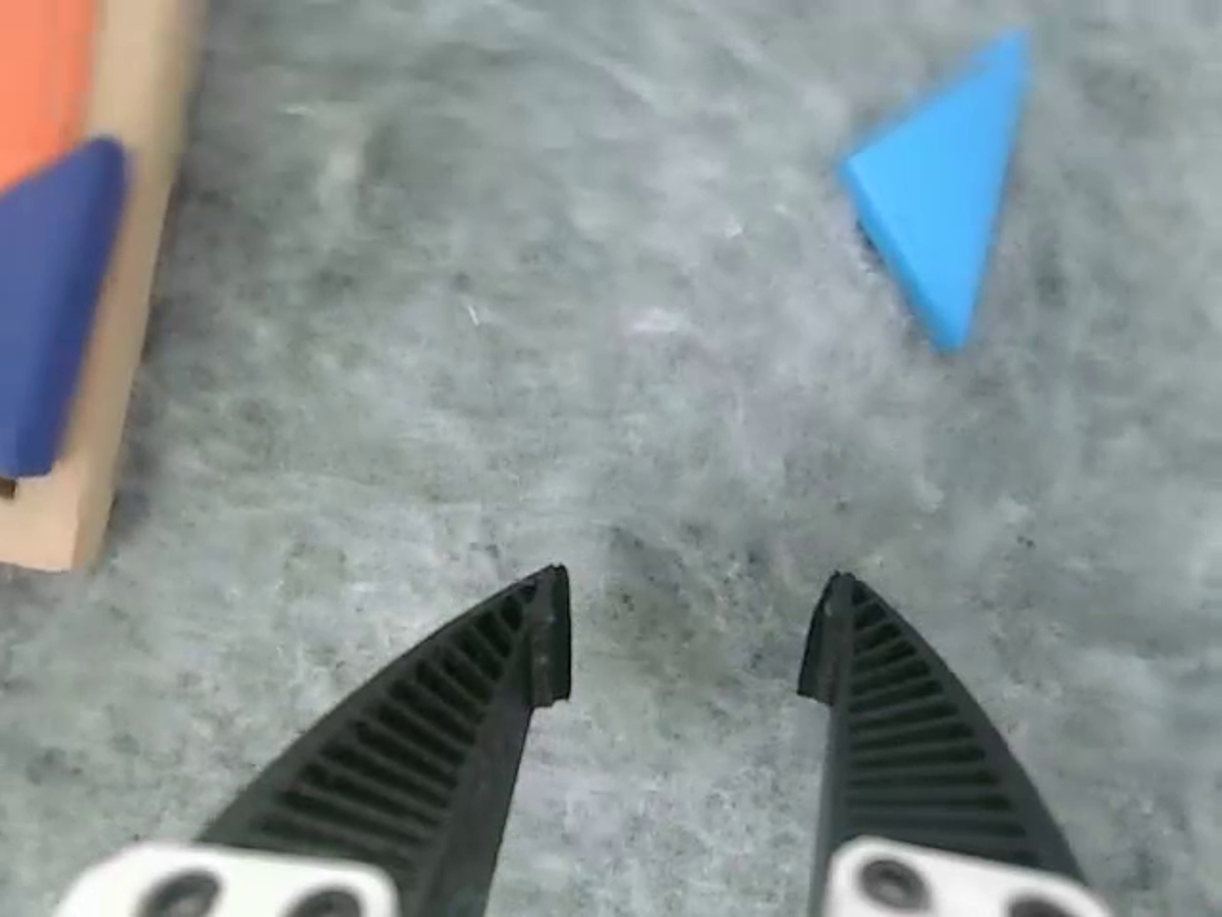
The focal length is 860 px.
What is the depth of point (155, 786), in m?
0.139
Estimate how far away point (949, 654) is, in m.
0.145
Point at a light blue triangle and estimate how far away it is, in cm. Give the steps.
Pixel: (946, 182)
Edge pixels: (845, 159), (1003, 196)
Size in pixels = √((1003 − 845)² + (196 − 159)²) = 162 px
True size ≈ 2.5 cm
Depth = focal length × true size / size in pixels = 860 × 2.5 / 162 = 13.3 cm
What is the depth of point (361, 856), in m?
0.078
